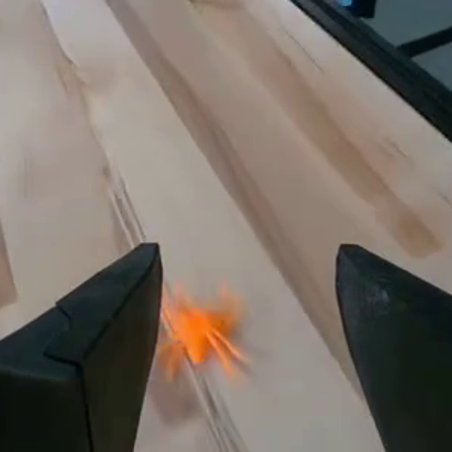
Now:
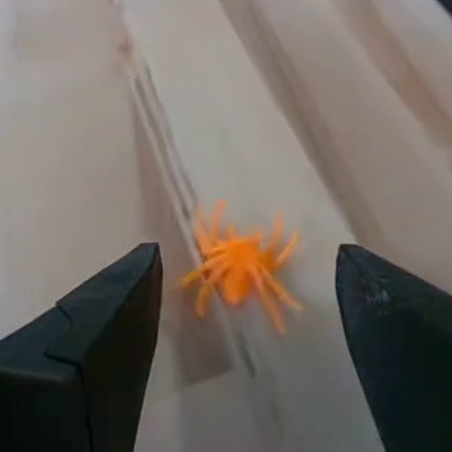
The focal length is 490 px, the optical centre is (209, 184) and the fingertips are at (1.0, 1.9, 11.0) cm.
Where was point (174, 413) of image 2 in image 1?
[159, 451]
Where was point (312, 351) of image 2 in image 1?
[264, 393]
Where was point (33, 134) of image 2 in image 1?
[44, 256]
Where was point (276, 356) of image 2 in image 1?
[233, 399]
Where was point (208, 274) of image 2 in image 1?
[179, 342]
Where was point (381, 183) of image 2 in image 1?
[315, 242]
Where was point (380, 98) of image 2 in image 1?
[311, 166]
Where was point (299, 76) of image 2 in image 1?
[242, 161]
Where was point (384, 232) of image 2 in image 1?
[318, 284]
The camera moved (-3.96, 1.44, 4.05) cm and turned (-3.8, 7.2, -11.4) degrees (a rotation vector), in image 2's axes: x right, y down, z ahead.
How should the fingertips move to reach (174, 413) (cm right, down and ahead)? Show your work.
Match in image 1: (159, 451)
Lens distortion: small
With the camera's turn undone = (159, 451) rotated by (3.8, -7.2, 11.4) degrees = (50, 396)
Disparity in x = 50 - 174 = -124 px
Pixels from centre = 50 - 209 = -159 px
Depth = (focal length · move right - pixels from centre · move ahead) / disparity = (490 · (-3.96) - (-159) · 4.05) / (-124) = (-1940.4 - (-643.95)) / (-124) = -1296.45 / (-124) = 10.5 cm
Right of the camera = (x - centre x) · depth / focal length = (174 - 209) · 10.5 / 490 = -0.8 cm
Down from the camera = (y - centre y) · depth / focal length = (413 - 184) · 10.5 / 490 = 4.9 cm
From the fingertips = (right, down, depth) - fingertips = (-0.8, 4.9, 10.5) - (1.0, 1.9, 11.0) = (-1.8, 3.0, -0.5) cm
Is that point where the fingertips would close? no
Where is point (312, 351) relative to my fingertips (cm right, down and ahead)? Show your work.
Match in image 1: (264, 393)
Lens distortion: small
With the camera's turn undone = (264, 393) rotated by (3.8, -7.2, 11.4) degrees = (164, 356)
Disparity in x = 164 - 312 = -148 px
Pixels from centre = 164 - 209 = -45 px
Depth = (focal length · move right - pixels from centre · move ahead) / disparity = (490 · (-3.96) - (-45) · 4.05) / (-148) = (-1940.4 - (-182.25)) / (-148) = -1758.15 / (-148) = 11.9 cm
Right of the camera = (x - centre x) · depth / focal length = (312 - 209) · 11.9 / 490 = 2.5 cm
Down from the camera = (y - centre y) · depth / focal length = (351 - 184) · 11.9 / 490 = 4.1 cm
From the fingertips = (right, down, depth) - fingertips = (2.5, 4.1, 11.9) - (1.0, 1.9, 11.0) = (1.5, 2.2, 0.9) cm
Is that point where the fingertips would close? no
